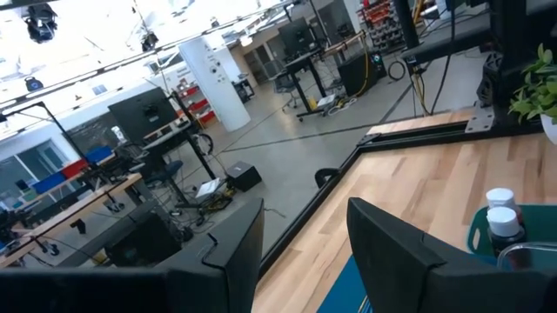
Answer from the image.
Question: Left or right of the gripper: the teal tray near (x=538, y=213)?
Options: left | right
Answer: right

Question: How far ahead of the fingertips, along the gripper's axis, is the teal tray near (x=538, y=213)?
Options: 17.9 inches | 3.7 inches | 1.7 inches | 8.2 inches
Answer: 8.2 inches

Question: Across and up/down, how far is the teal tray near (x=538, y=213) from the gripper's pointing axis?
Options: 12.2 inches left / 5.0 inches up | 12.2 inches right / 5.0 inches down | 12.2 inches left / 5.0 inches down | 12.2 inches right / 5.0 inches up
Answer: 12.2 inches right / 5.0 inches down

